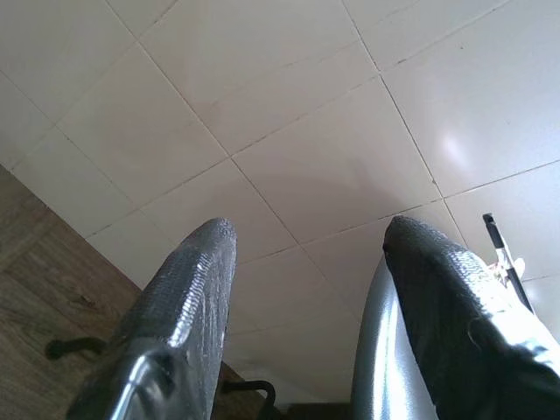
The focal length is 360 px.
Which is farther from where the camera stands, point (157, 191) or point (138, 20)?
point (157, 191)

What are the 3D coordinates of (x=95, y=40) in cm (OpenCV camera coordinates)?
(-24.9, -22.4, 47.6)

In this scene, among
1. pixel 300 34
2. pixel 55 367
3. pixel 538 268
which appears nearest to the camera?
pixel 300 34

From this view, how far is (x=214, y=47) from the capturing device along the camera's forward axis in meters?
0.43

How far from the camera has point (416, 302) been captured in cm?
7.9

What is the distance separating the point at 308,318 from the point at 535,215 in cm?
45.2

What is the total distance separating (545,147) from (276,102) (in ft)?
1.05

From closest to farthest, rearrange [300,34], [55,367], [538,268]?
1. [300,34]
2. [538,268]
3. [55,367]

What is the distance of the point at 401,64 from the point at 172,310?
1.319 ft

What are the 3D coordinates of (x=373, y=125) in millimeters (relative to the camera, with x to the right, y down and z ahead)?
(118, -101, 443)

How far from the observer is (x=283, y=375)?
87.1 cm

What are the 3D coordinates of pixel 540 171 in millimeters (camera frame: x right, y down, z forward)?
(311, -40, 418)

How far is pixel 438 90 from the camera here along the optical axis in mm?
394

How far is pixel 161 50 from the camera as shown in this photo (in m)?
0.46

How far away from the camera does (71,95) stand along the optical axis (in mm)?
544

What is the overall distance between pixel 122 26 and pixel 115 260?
0.50 meters

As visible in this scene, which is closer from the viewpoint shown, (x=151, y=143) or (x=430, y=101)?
(x=430, y=101)

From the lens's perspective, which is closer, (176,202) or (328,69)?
(328,69)

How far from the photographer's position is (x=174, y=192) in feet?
1.99

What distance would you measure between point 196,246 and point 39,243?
0.76 metres

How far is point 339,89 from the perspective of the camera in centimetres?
42.5

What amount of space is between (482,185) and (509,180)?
3.0cm

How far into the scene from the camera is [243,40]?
1.375ft
